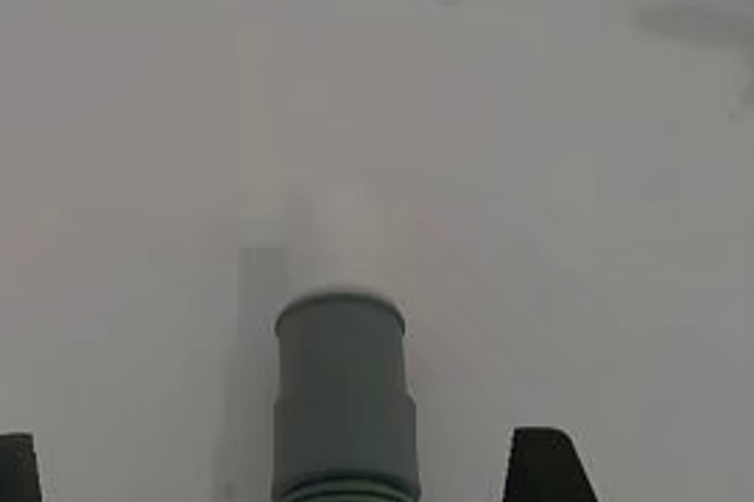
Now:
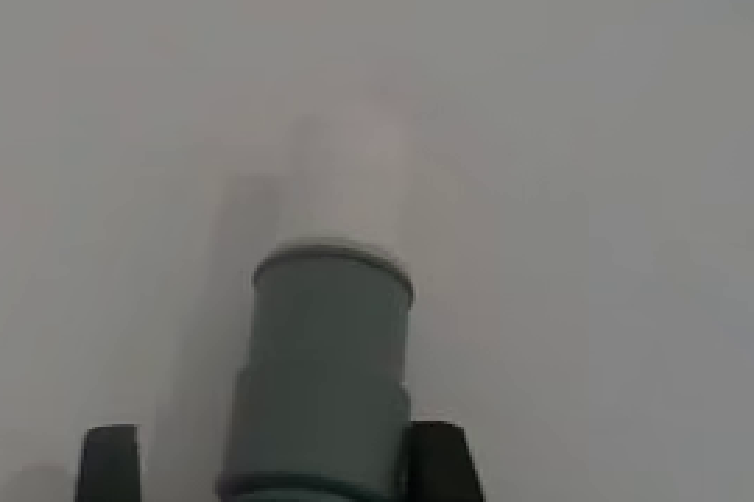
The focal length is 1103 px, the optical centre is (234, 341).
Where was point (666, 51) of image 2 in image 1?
[568, 112]
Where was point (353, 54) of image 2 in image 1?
[310, 143]
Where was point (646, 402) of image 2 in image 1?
[568, 399]
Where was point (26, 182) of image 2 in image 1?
[52, 276]
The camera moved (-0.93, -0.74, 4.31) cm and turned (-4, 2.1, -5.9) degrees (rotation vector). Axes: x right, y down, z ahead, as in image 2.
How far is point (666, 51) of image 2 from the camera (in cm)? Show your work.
Match in image 1: (568, 112)
Lens distortion: small
Without the rotation = (568, 112) rotated by (4, -2.1, 5.9) degrees = (555, 67)
Parallax in x = 555 − 666 = -111 px
Pixels from centre = 555 − 234 = 321 px
Depth = (focal length × move right − pixels from centre × move ahead) / parallax = (1103 × (-0.93) − 321 × 4.31) / (-111) = (-1025.79 − 1383.51) / (-111) = -2409.3 / (-111) = 21.7 cm
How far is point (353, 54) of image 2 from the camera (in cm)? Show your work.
Match in image 1: (310, 143)
Lens distortion: small
Without the rotation = (310, 143) rotated by (4, -2.1, 5.9) degrees = (295, 70)
Parallax in x = 295 − 353 = -58 px
Pixels from centre = 295 − 234 = 61 px
Depth = (focal length × move right − pixels from centre × move ahead) / parallax = (1103 × (-0.93) − 61 × 4.31) / (-58) = (-1025.79 − 262.91) / (-58) = -1288.7 / (-58) = 22.2 cm
